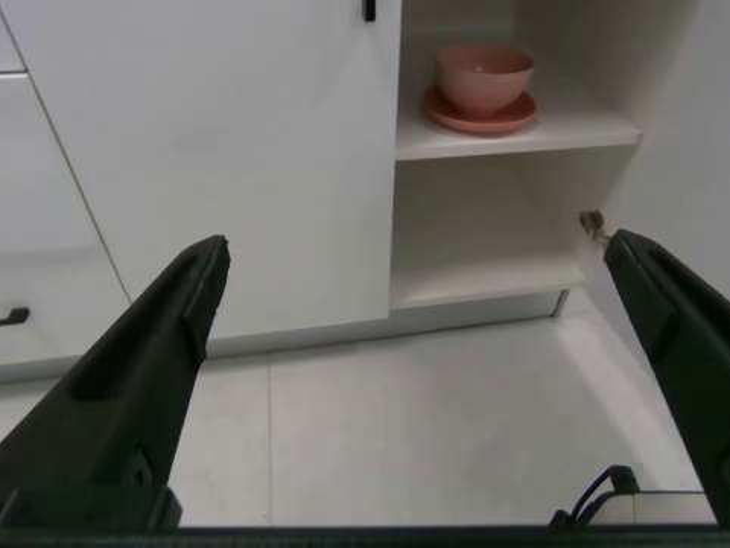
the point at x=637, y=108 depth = 26.9 in
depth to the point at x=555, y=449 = 29.3 in
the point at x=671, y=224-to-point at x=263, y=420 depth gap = 4.8 in
